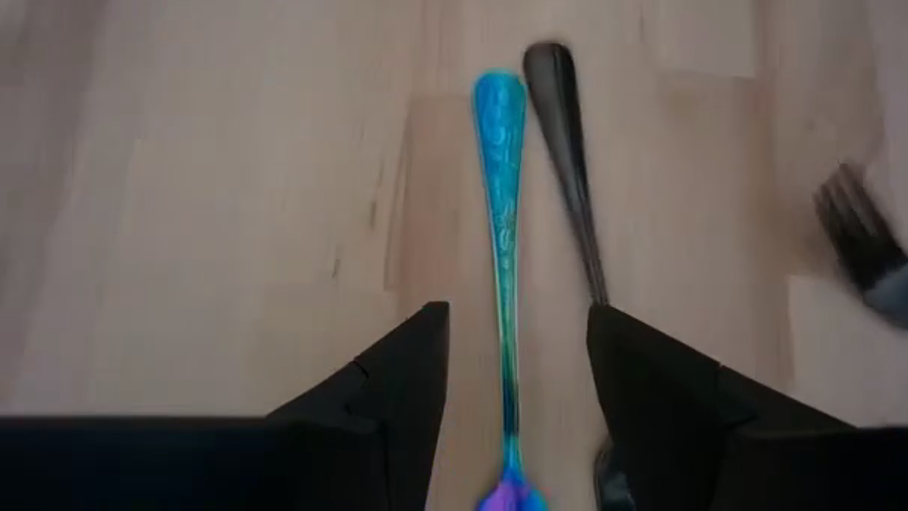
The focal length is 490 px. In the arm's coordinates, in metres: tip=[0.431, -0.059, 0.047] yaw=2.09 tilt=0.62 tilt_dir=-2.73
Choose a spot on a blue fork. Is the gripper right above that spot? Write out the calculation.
Blue fork: at (502, 242)
Spot straight below the gripper: (502, 345)
Gap right in the picture ~ 0.000 m
Gap up in the picture ~ 0.033 m
Picture right, in the arm's axes = (cos(yaw), sin(yaw)) = (cos(2.09), sin(2.09)) = (-0.496, 0.868)
Picture up, in the arm's axes = (-sin(yaw), cos(yaw)) = (-0.868, -0.496)
Move = gap right * picture right + gap up * picture up = 0.000 * (-0.496, 0.868) + 0.033 * (-0.868, -0.496) = (-0.029, -0.016) m
Goal = tip + move = (0.431, -0.059) + (-0.029, -0.016) = (0.402, -0.075) m
Length of the move = sqrt((-0.029)**2 + (-0.016)**2) = 0.033 m
Lined up (within 0.02 m)? 0.033 >= 0.02, so no
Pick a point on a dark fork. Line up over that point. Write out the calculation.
Dark fork: at (570, 150)
Spot straight below the gripper: (502, 345)
Gap right in the picture ~ 0.024 m
Gap up in the picture ~ 0.067 m
Picture right, in the arm's axes = (cos(yaw), sin(yaw)) = (cos(2.09), sin(2.09)) = (-0.496, 0.868)
Picture up, in the arm's axes = (-sin(yaw), cos(yaw)) = (-0.868, -0.496)
Move = gap right * picture right + gap up * picture up = 0.024 * (-0.496, 0.868) + 0.067 * (-0.868, -0.496) = (-0.070, -0.012) m
Goal = tip + move = (0.431, -0.059) + (-0.070, -0.012) = (0.361, -0.071) m
Length of the move = sqrt((-0.070)**2 + (-0.012)**2) = 0.071 m
Already lined up (within 0.02 m)? 0.071 >= 0.02, so no
